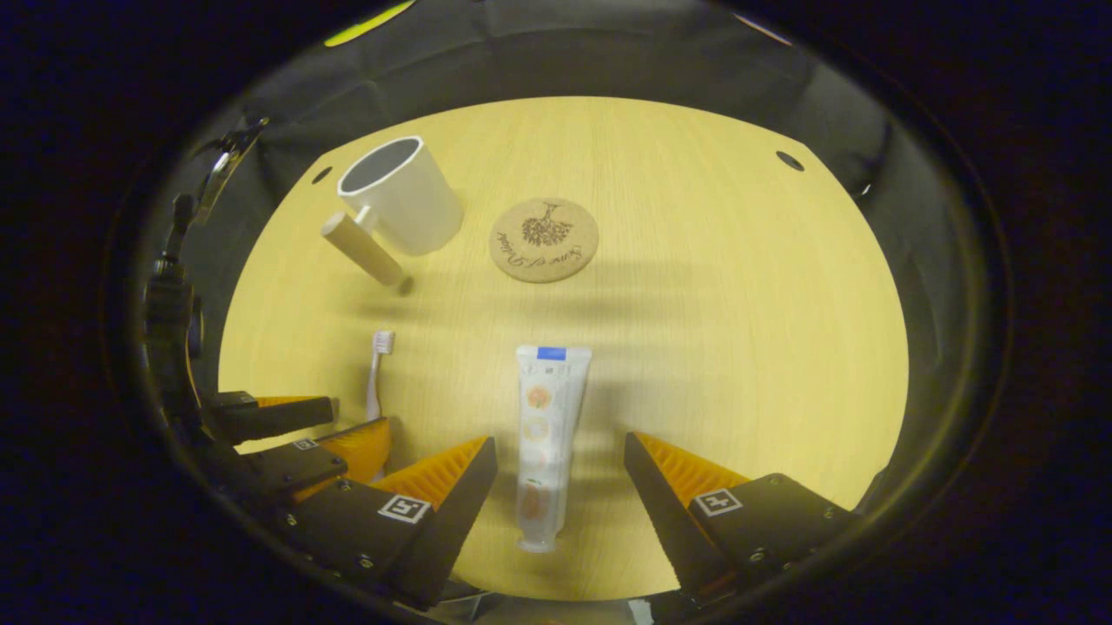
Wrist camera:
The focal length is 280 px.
A gripper closing on the coaster near 546,231 needs an opening of about 9 cm.
Between the cup near 392,187 and the coaster near 546,231, the one that lies farther from the camera is the coaster.
The distance between the camera and the white plastic toothpaste tube near 553,365 comes out to 18 cm.
